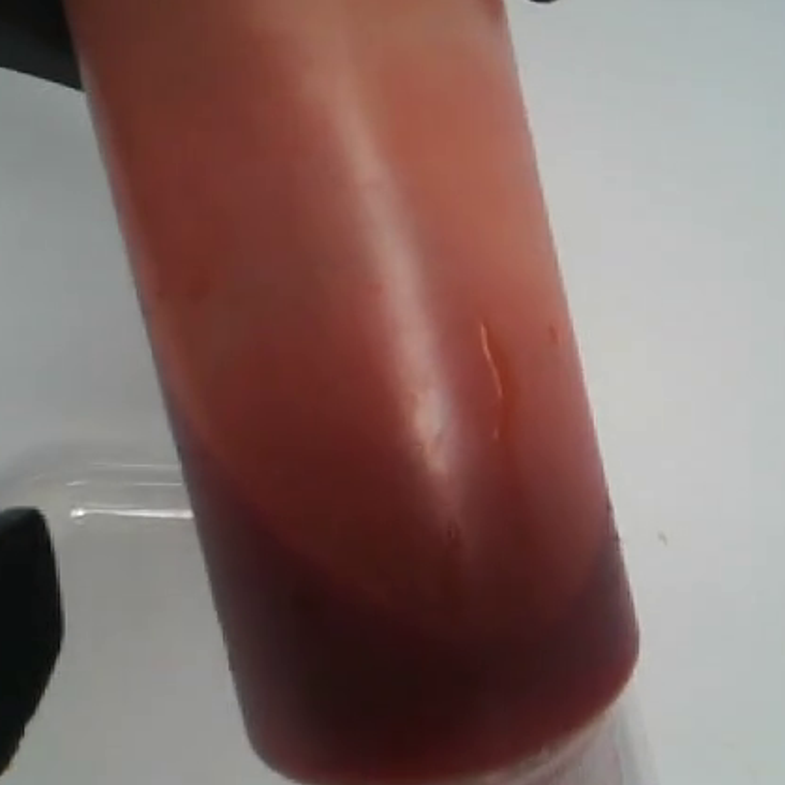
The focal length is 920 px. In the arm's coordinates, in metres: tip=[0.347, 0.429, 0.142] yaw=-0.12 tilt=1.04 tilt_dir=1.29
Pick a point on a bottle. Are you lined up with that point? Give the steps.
Bottle: pixel (311, 115)
Spot straight below the gripper: (405, 656)
Error right in the image ≈ -0.027 m
Error up in the image ≈ 0.056 m
Image right, in the arm's axes = (cos(yaw), sin(yaw)) = (cos(-0.12), sin(-0.12)) = (0.993, -0.120)
Image up, in the arm's axes = (-sin(yaw), cos(yaw)) = (0.120, 0.993)
Move = error right × image right + error up × image up = -0.027 × (0.993, -0.120) + 0.056 × (0.120, 0.993) = (-0.020, 0.059) m
New position = tip + move = (0.347, 0.429) + (-0.020, 0.059) = (0.327, 0.488) m
Length of the move = √((-0.020)² + 0.059²) = 0.062 m
Lined up (within 0.02 m)? 0.062 ≥ 0.02, so no
